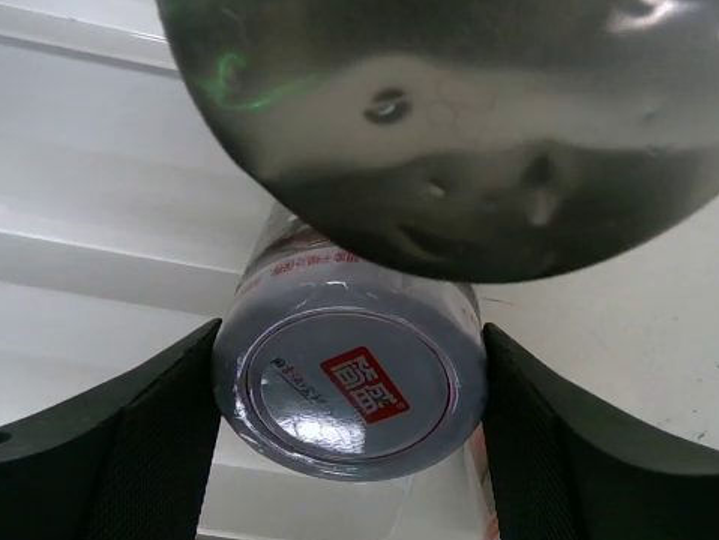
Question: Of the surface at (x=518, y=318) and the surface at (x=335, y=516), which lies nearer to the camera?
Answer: surface at (x=518, y=318)

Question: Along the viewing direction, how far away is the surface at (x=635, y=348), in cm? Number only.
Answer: 24.7

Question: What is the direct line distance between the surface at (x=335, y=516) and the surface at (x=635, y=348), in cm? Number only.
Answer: 16.4

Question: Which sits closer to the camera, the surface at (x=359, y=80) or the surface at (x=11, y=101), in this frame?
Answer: surface at (x=359, y=80)

